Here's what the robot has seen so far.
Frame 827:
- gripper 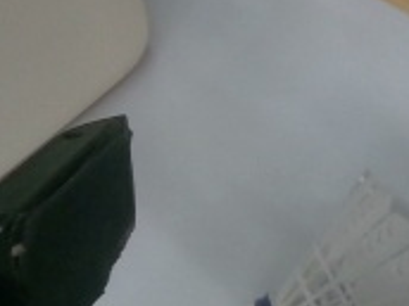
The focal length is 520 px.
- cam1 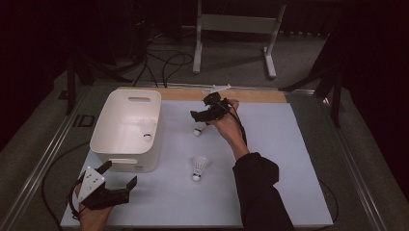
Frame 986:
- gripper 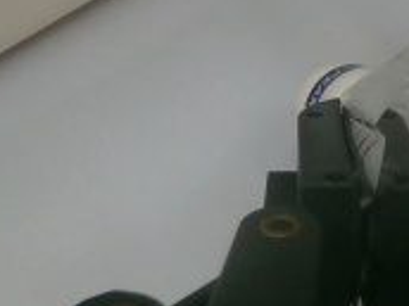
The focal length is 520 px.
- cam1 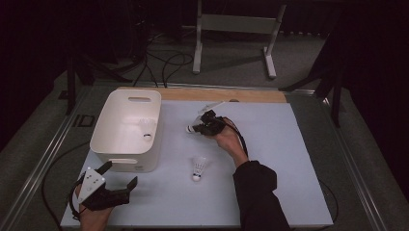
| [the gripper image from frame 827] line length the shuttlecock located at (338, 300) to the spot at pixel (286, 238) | 0.06 meters |
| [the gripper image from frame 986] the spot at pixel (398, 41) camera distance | 0.17 meters |
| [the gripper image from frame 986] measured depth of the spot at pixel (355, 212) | 0.08 meters |
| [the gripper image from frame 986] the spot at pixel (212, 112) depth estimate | 0.18 meters |
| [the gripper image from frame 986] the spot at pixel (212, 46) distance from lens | 0.19 meters |
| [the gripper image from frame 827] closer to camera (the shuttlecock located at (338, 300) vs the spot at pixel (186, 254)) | the shuttlecock located at (338, 300) |
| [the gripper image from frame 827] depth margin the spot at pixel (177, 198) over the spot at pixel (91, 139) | 0.16 meters |
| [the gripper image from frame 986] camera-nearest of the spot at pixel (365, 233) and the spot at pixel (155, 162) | the spot at pixel (365, 233) |
